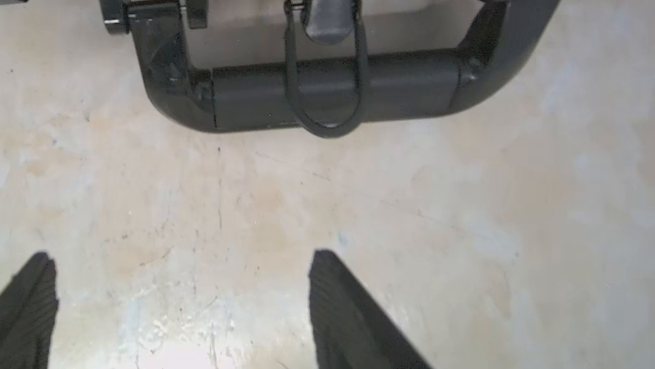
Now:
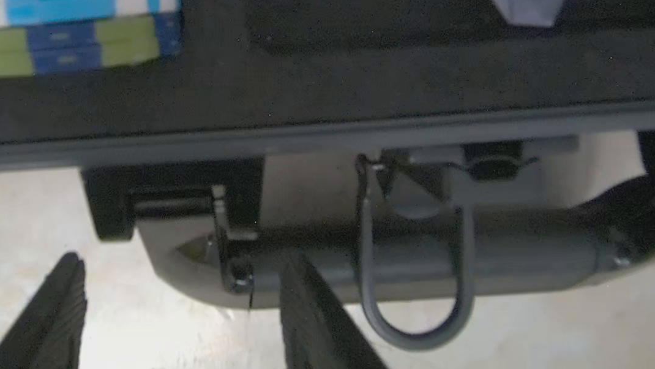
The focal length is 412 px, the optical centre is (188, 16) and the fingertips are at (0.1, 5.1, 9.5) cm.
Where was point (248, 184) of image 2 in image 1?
out of view
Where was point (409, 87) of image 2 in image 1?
out of view
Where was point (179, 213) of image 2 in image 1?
[157, 13]
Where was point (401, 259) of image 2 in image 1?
[318, 78]
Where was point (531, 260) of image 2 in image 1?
[412, 75]
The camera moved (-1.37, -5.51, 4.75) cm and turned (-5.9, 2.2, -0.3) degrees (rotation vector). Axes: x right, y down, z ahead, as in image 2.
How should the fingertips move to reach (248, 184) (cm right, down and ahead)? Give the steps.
Same point in image 1: out of view, so can't triangulate
Depth ≈ 8.6 cm
Right of the camera ≈ 1.2 cm
Down from the camera ≈ 3.3 cm
From the fingertips = (right, down, depth) − fingertips = (1.2, 3.3, 8.6) − (0.1, 5.1, 9.5) = (1.1, -1.8, -0.9) cm
Between the fingers? no
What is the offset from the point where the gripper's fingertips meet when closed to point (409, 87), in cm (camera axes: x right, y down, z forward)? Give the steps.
Same point in image 1: out of view, so can't triangulate
Depth ≈ 7.9 cm
Right of the camera = (x − centre x) × depth ÷ focal length = (409 − 188) × 7.9 ÷ 412 = 4.2 cm
Down from the camera = (y − centre y) × depth ÷ focal length = (87 − 16) × 7.9 ÷ 412 = 1.4 cm
From the fingertips = (right, down, depth) − fingertips = (4.2, 1.4, 7.9) − (0.1, 5.1, 9.5) = (4.1, -3.7, -1.6) cm
Between the fingers? no
